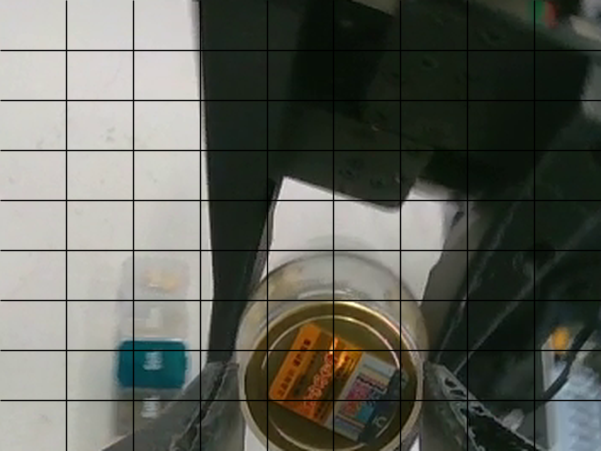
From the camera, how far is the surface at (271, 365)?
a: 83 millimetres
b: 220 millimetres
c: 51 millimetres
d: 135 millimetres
d: 135 millimetres
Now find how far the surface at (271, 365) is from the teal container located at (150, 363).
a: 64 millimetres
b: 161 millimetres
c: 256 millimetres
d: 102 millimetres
c: 256 millimetres
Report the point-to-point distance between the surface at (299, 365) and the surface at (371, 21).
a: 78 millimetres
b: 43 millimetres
a: 78 millimetres
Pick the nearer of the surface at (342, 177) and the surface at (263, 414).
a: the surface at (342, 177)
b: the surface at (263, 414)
b: the surface at (263, 414)
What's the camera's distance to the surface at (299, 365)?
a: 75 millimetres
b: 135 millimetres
b: 135 millimetres
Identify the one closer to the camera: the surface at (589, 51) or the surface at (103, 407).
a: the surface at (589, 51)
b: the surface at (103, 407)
a: the surface at (589, 51)
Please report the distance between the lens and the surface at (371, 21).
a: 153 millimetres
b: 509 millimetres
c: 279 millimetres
a: 153 millimetres
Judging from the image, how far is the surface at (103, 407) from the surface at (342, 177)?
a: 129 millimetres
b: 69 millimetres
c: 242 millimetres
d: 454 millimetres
c: 242 millimetres
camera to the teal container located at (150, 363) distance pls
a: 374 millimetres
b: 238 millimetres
a: 374 millimetres
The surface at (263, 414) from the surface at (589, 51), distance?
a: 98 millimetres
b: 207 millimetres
a: 98 millimetres
